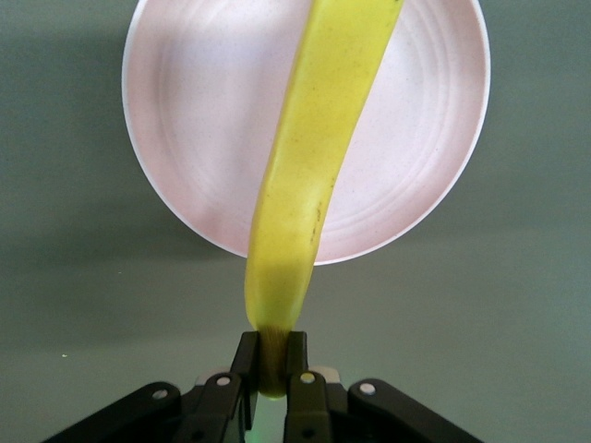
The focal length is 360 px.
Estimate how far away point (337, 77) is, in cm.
13.4
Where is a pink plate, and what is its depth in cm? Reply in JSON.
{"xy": [185, 139], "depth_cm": 21.3}
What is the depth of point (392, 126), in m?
0.22
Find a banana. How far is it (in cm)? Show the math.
Position in the image: (315, 157)
Opposite edges: (264, 177), (331, 197)
Span in pixels = √((331 − 264)² + (197 − 177)²) = 70 px
Physical span ≈ 2.9 cm
Distance from the camera = focal length × physical span / span in pixels = 360 × 2.9 / 70 = 14.9 cm
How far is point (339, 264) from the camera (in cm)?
28.2
